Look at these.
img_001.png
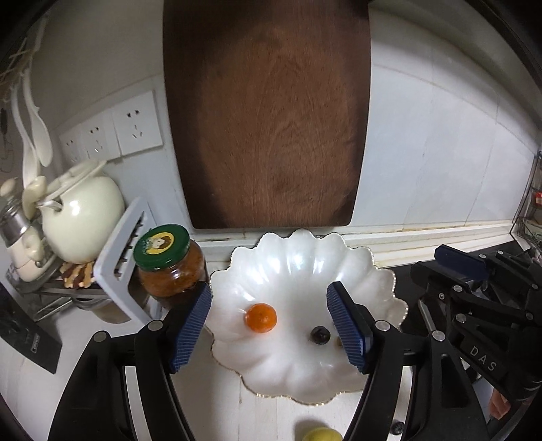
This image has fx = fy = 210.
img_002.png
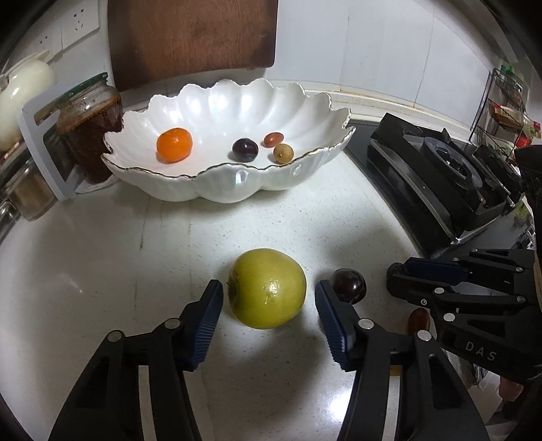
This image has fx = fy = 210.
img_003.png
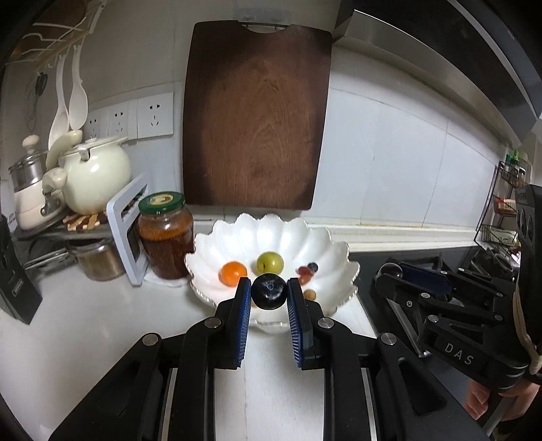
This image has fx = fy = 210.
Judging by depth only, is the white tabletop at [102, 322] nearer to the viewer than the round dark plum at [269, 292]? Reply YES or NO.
NO

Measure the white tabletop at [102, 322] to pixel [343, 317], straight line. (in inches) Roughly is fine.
16

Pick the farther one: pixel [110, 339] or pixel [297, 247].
pixel [297, 247]

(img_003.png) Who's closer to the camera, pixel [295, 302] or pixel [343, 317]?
pixel [295, 302]

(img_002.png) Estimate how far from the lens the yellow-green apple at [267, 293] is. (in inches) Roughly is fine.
4

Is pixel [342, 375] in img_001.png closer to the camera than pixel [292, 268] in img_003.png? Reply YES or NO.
YES

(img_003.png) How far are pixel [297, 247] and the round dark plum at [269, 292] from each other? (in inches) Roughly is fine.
13

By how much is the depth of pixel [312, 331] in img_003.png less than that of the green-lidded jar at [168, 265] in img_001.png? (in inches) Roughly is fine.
6

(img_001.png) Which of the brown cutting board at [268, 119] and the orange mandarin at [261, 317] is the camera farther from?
orange mandarin

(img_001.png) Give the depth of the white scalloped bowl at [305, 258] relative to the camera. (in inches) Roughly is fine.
15

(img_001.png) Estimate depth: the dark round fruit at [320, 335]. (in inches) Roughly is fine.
10

